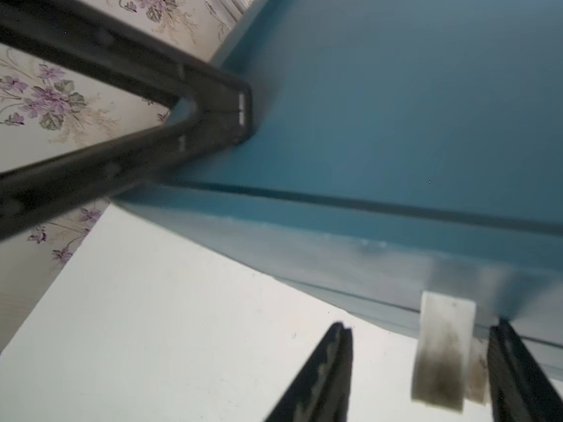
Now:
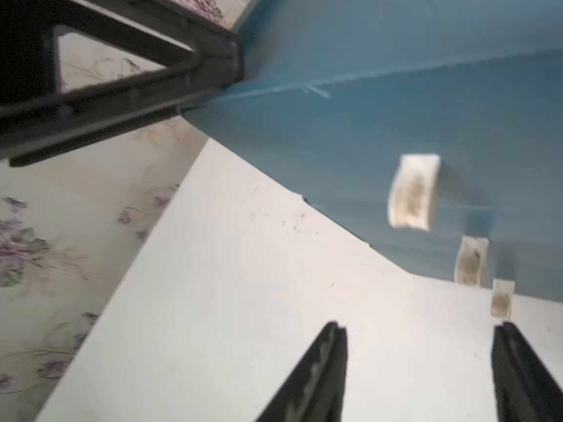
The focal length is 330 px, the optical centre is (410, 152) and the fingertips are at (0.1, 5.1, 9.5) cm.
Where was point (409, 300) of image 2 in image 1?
[382, 355]
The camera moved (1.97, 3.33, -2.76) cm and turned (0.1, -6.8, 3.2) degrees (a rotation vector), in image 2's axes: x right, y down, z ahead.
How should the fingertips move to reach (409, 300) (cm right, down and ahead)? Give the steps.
Match in image 1: (382, 355)
Lens distortion: small
Without the rotation = (382, 355) rotated by (-0.1, 6.8, -3.2) degrees = (433, 356)
Shift in y = 356 − 300 = 56 px
Pixels from centre = 356 − 152 = 204 px
Depth = (focal length × move down − pixels from centre × move ahead) ÷ shift = (330 × 3.33 − 204 × (-2.76)) ÷ 56 = (1098.9 − (-563.04)) ÷ 56 = 1661.94 ÷ 56 = 29.7 cm
Right of the camera ≈ -0.1 cm
Down from the camera ≈ 12.3 cm
Offset = (right, down, depth) − fingertips = (-0.1, 12.3, 29.7) − (0.1, 5.1, 9.5) = (-0.2, 7.2, 20.2) cm
Between the fingers? no
